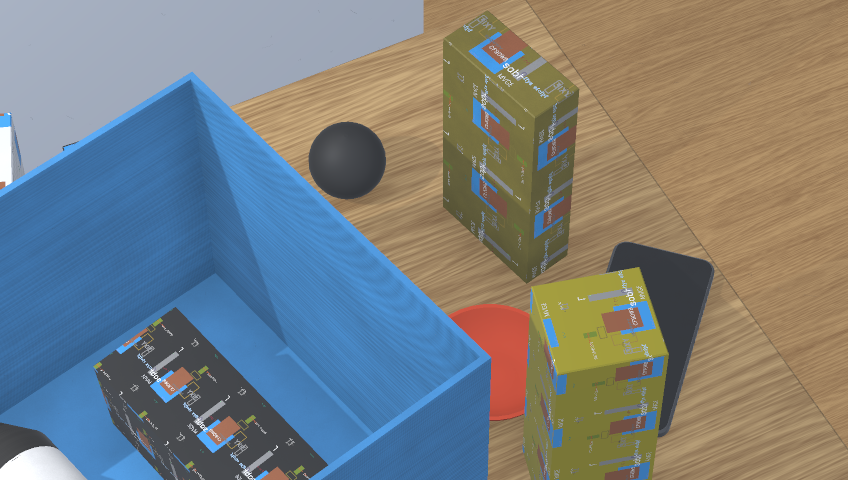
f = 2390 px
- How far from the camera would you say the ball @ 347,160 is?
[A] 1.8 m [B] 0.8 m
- [A] 1.8 m
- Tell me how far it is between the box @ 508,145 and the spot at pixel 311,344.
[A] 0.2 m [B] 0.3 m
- [A] 0.2 m
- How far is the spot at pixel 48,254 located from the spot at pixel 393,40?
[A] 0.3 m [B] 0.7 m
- [B] 0.7 m
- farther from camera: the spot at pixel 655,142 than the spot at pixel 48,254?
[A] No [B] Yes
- [B] Yes
